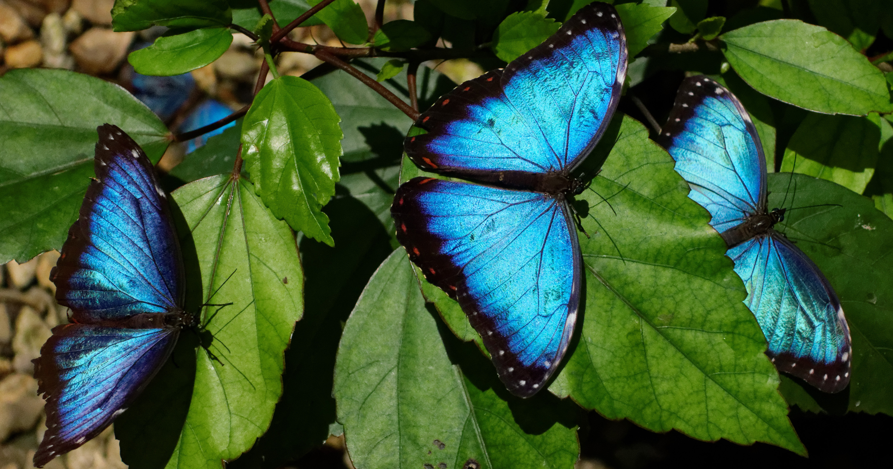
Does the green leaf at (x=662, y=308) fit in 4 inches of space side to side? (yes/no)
Yes.
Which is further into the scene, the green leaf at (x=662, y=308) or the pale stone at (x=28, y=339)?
The farther one is the pale stone.
